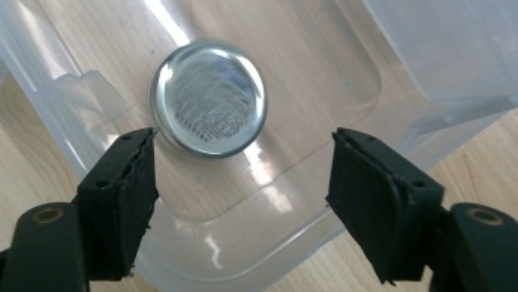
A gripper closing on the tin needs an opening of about 0.072 m.
